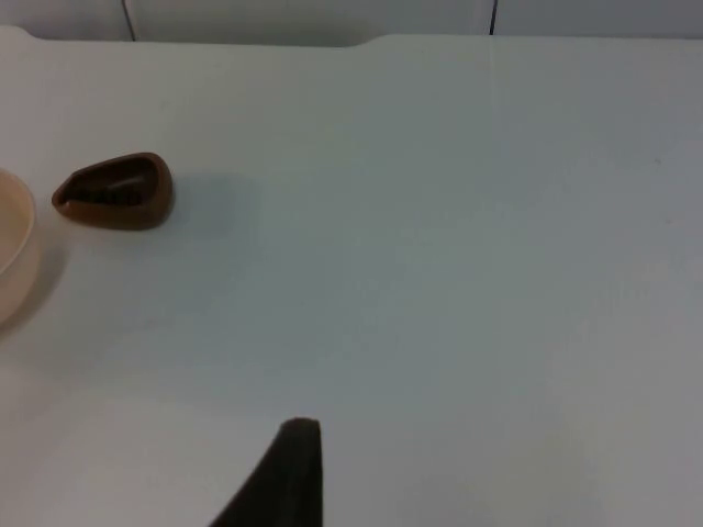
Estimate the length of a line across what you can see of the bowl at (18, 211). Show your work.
Physical size ≈ 9.0 cm
Edges: (20, 180), (20, 305)
Apparent size = 305 − 180 = 125 px
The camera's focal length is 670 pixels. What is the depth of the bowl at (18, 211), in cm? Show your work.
Distance = focal length × physical size ÷ apparent size = 670 × 9.0 ÷ 125 = 48.2 cm
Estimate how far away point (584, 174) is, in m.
0.579
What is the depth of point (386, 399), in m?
0.440
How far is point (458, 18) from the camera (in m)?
0.720
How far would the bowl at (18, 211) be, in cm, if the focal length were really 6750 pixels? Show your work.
Distance = focal length × physical size ÷ apparent size = 6750 × 9.0 ÷ 125 = 486.0 cm
